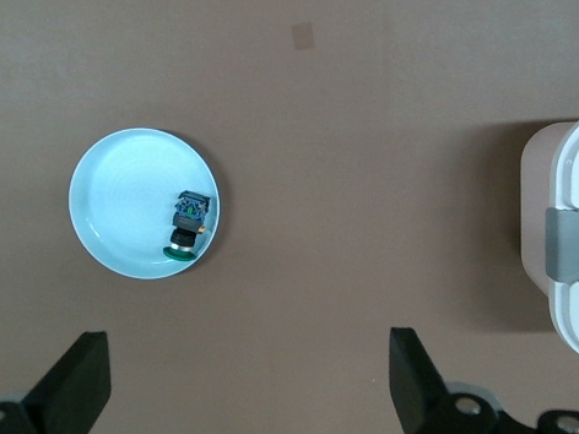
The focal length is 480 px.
Query: What's the actual width across the blue plate?
Options: 10.3 centimetres | 18.5 centimetres | 5.7 centimetres | 3.2 centimetres
Result: 18.5 centimetres
